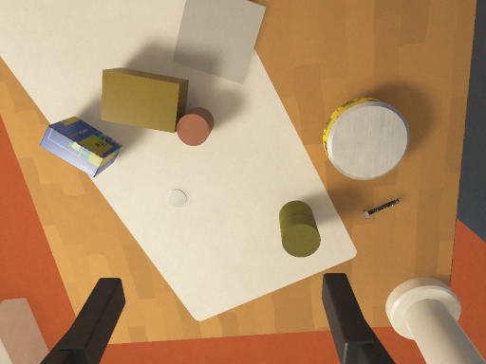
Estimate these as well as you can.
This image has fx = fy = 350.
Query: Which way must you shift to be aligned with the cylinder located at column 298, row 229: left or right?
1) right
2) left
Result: 1)
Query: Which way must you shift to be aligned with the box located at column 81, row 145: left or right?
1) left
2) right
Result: 1)
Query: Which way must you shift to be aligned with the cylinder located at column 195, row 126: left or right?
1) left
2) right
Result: 1)
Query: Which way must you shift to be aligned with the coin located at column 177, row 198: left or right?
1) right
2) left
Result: 2)
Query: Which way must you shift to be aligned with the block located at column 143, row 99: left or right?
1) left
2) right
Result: 1)
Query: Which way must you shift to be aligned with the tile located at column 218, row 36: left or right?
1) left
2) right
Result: 1)
